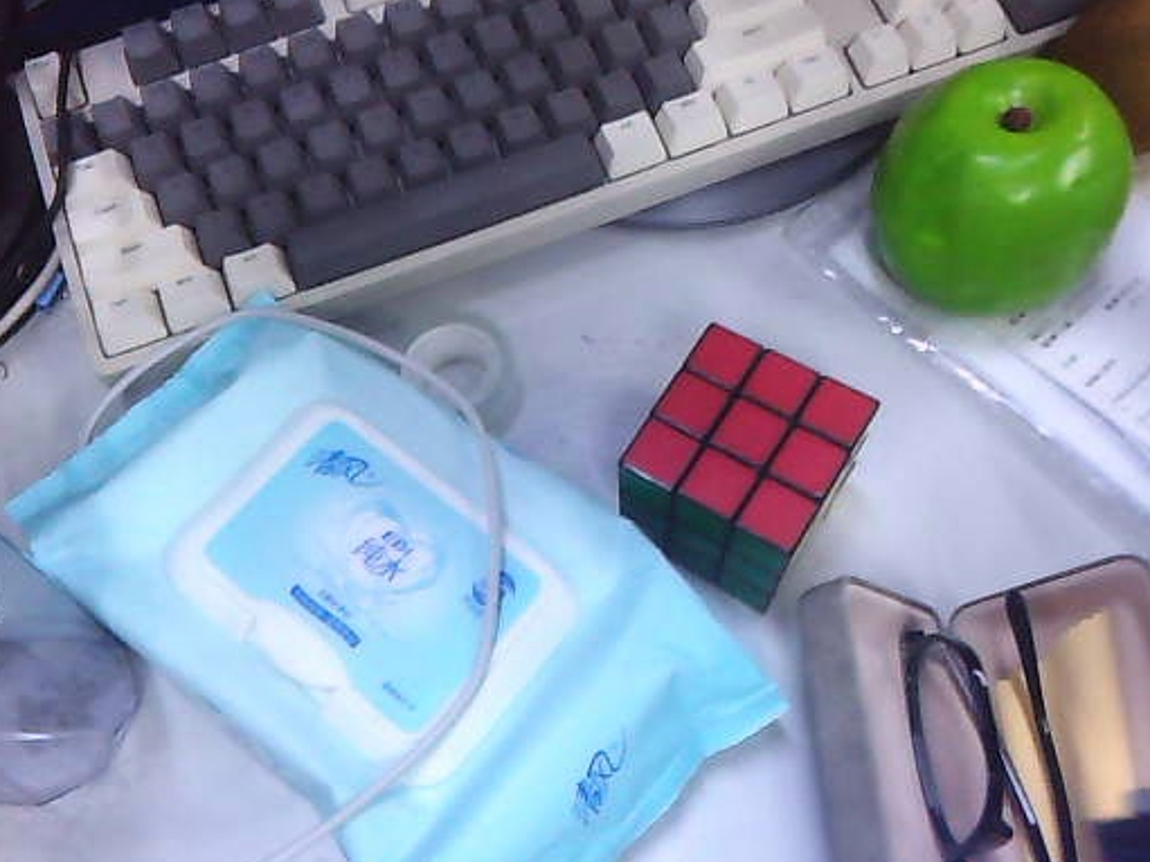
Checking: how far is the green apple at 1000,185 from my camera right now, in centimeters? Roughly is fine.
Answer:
~31 cm
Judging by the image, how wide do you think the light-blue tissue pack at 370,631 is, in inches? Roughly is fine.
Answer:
~5 in
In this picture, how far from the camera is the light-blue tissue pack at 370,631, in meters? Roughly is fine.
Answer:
~0.30 m
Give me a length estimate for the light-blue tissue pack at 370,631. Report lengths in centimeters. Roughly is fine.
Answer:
~21 cm
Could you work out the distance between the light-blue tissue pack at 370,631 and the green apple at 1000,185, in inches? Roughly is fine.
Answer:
~9 in
